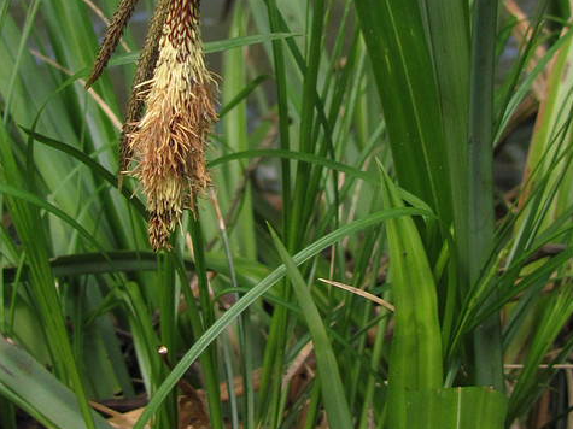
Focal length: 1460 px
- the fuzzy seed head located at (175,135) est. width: 22 mm
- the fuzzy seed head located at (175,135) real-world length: 67 mm
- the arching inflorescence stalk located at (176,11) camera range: 434 mm
